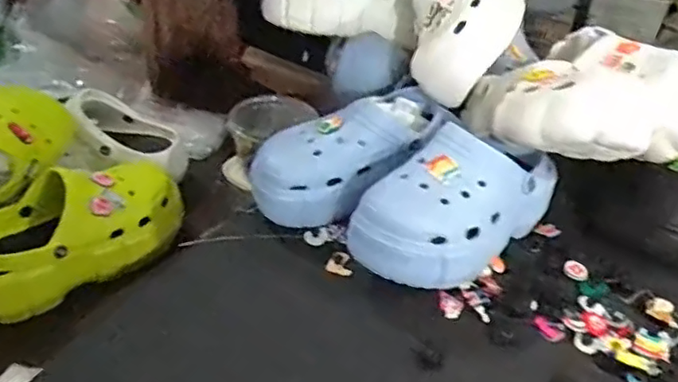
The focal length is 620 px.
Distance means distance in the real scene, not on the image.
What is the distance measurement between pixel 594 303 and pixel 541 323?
6.9cm

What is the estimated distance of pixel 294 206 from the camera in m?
0.64

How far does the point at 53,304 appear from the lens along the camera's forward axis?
0.69m

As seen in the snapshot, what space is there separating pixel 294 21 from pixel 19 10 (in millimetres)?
487

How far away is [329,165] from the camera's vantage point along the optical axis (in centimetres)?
63.9

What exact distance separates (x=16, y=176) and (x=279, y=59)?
66.4 centimetres

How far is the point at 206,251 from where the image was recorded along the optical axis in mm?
631

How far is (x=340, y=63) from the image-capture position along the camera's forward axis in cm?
86.4

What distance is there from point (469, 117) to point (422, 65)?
0.307 feet

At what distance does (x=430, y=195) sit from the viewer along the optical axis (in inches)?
22.54

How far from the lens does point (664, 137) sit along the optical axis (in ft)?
1.97

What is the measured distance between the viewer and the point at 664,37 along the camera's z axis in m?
2.40

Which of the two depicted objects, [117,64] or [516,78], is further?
[117,64]

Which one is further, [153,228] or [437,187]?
[153,228]

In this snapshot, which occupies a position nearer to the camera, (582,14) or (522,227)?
(522,227)

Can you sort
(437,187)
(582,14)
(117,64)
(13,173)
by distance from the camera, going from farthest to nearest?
(582,14)
(117,64)
(13,173)
(437,187)

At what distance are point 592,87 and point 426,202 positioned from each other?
186 millimetres

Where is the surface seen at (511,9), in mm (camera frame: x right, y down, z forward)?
(195, -206, 705)

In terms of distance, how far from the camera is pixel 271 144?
0.65 m

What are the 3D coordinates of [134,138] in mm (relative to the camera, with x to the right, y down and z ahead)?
(-287, -73, 875)

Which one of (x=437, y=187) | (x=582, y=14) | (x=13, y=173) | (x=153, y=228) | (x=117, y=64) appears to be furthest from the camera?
(x=582, y=14)

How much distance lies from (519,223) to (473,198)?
87 mm

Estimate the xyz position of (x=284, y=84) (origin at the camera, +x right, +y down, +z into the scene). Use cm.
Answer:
(-11.1, -21.7, 126.8)
